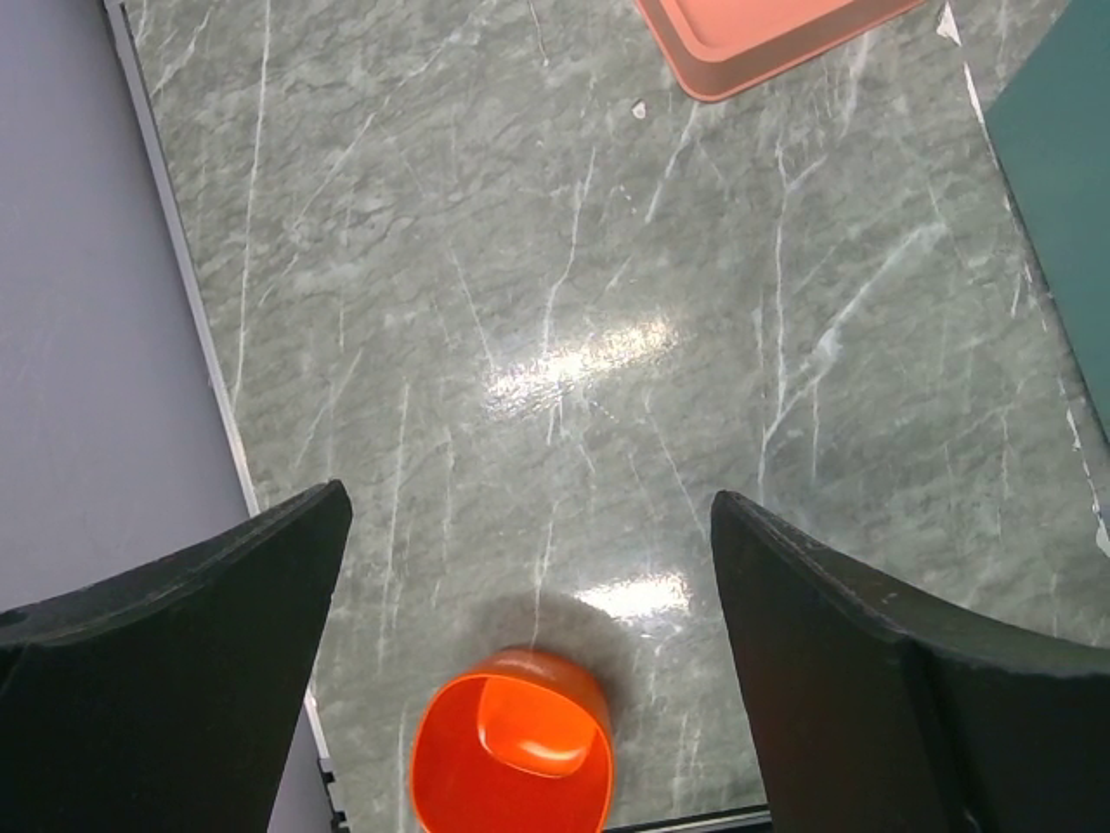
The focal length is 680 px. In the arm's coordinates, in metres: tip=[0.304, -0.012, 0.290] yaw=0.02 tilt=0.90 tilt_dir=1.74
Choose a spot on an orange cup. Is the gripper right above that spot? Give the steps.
Orange cup: at (514, 738)
Spot straight below the gripper: (626, 452)
Error right in the image ~ -0.071 m
Error up in the image ~ -0.189 m
Image right, in the arm's axes = (cos(yaw), sin(yaw)) = (cos(0.02), sin(0.02)) = (1.000, 0.020)
Image up, in the arm's axes = (-sin(yaw), cos(yaw)) = (-0.020, 1.000)
Move = error right * image right + error up * image up = -0.071 * (1.000, 0.020) + (-0.189) * (-0.020, 1.000) = (-0.067, -0.190) m
New position = tip + move = (0.304, -0.012) + (-0.067, -0.190) = (0.237, -0.202) m
Distance to move = sqrt((-0.067)**2 + (-0.190)**2) = 0.201 m
Lined up (within 0.02 m)? 0.201 >= 0.02, so no
